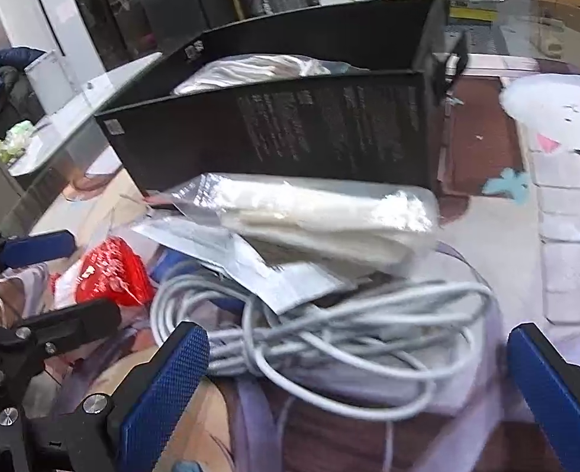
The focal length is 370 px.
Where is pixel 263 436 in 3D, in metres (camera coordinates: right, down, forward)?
(-0.012, 0.071, 0.115)

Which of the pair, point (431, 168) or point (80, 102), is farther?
point (80, 102)

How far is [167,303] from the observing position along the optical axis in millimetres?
154

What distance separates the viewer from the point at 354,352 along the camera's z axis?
0.12 metres

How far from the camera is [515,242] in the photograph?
0.13 meters

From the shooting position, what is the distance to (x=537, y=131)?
0.17 metres

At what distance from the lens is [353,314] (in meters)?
0.12

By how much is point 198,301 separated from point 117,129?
106 mm

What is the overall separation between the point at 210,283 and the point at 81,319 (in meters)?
0.06

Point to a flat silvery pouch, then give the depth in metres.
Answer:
[246, 254], 0.134 metres

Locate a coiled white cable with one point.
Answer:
(334, 324)

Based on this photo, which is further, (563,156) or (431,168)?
(563,156)

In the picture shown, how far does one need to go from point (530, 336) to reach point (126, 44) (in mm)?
3158

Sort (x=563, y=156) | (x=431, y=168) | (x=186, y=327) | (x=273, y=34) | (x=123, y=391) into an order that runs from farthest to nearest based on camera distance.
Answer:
1. (x=273, y=34)
2. (x=563, y=156)
3. (x=431, y=168)
4. (x=186, y=327)
5. (x=123, y=391)

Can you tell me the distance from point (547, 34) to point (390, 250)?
362 millimetres

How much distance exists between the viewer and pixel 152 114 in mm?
162

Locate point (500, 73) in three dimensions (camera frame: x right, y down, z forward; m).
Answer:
(0.160, -0.129, 0.229)

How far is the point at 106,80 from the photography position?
3.618ft

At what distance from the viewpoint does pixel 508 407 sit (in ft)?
0.31
